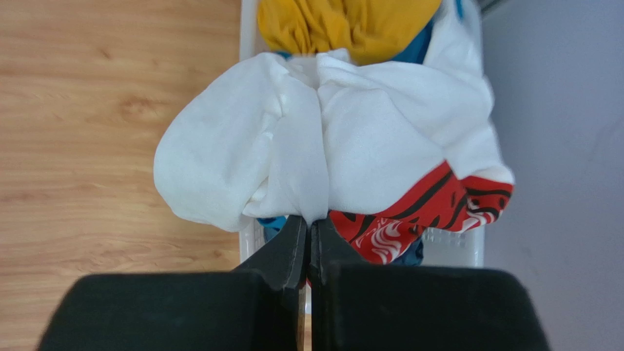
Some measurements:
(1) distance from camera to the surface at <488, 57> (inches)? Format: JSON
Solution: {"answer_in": 15.2}
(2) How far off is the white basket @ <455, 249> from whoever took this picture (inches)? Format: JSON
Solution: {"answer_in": 14.6}
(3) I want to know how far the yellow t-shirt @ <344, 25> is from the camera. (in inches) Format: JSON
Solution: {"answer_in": 10.9}
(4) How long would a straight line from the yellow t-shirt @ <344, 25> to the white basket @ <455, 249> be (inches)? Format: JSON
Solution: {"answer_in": 11.0}
